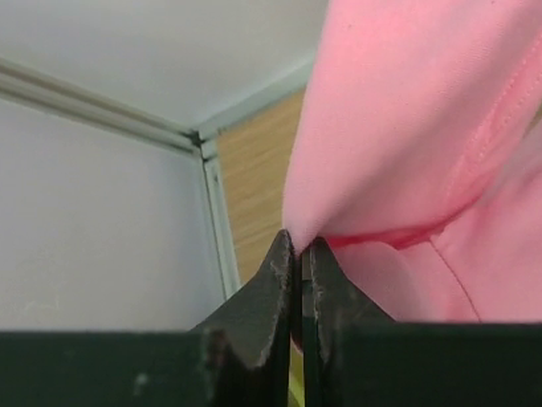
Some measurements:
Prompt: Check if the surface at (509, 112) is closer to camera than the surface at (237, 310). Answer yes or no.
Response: no

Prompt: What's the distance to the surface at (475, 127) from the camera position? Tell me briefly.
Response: 15.9 centimetres, roughly.

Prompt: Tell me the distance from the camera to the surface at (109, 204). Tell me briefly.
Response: Estimated at 63.7 centimetres.

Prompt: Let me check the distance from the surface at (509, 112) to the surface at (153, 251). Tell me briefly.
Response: ~56.6 centimetres

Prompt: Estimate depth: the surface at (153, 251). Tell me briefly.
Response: Looks like 66.9 centimetres.

